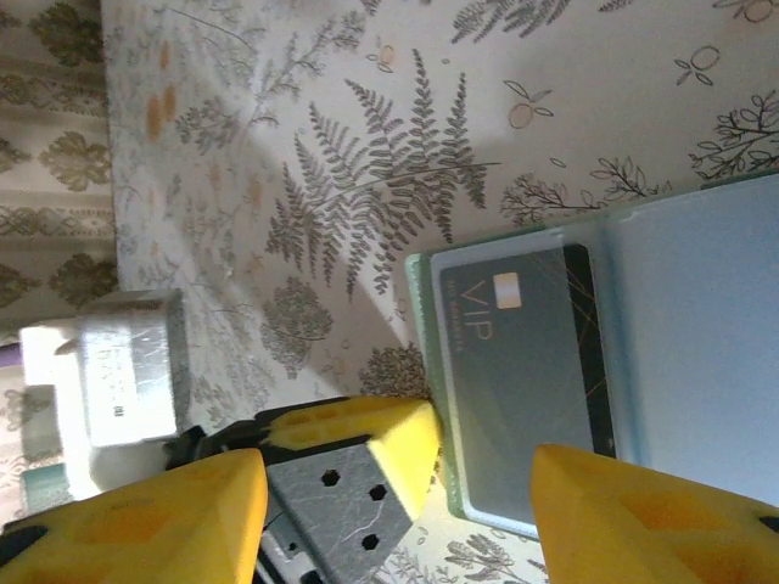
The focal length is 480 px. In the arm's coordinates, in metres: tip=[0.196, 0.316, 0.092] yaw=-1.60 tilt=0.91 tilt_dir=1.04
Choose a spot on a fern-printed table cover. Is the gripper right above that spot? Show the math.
Fern-printed table cover: at (301, 145)
Spot straight below the gripper: (571, 403)
Offset right in the image ≈ -0.150 m
Offset up in the image ≈ 0.106 m
Image right, in the arm's axes = (cos(yaw), sin(yaw)) = (cos(-1.60), sin(-1.60)) = (-0.029, -1.000)
Image up, in the arm's axes = (-sin(yaw), cos(yaw)) = (1.000, -0.029)
Move = offset right × image right + offset up × image up = -0.150 × (-0.029, -1.000) + 0.106 × (1.000, -0.029) = (0.110, 0.147) m
Target = tip + move = (0.196, 0.316) + (0.110, 0.147) = (0.306, 0.463) m
Distance to move = √(0.110² + 0.147²) = 0.184 m
Lined up (within 0.02 m)? 0.184 ≥ 0.02, so no
